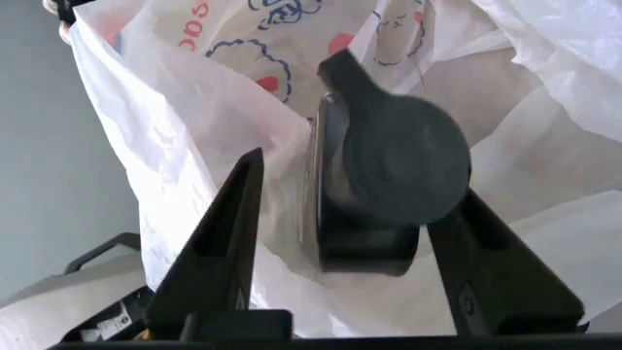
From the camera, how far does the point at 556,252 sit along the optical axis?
14.1 cm

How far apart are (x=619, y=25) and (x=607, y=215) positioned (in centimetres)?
9.3

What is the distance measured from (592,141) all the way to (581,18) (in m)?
0.078

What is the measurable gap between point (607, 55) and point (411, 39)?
0.123m

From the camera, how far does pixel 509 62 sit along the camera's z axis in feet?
0.797

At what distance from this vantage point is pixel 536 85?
9.22 inches

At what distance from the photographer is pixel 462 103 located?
23.6cm

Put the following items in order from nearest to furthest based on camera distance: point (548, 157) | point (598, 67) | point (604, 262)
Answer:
1. point (604, 262)
2. point (598, 67)
3. point (548, 157)

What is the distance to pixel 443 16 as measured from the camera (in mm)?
255

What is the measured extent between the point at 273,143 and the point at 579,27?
0.579 ft

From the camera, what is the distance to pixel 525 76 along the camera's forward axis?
238mm

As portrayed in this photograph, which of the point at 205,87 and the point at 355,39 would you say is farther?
the point at 355,39

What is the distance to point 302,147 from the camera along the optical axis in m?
0.201

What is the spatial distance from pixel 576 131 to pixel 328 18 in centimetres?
19.1

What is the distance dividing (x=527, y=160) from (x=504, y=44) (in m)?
0.099

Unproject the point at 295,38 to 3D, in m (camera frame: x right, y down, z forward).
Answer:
(-0.010, -0.103, 0.242)

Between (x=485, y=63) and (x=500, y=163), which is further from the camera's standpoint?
(x=485, y=63)

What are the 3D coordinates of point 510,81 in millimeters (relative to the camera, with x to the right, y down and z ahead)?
(153, -70, 239)

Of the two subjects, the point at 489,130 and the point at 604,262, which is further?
the point at 489,130

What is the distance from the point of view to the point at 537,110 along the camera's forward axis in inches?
8.82

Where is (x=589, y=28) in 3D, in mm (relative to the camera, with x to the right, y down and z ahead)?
(143, -74, 160)

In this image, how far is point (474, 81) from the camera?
9.52 inches

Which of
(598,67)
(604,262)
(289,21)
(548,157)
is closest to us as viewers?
(604,262)
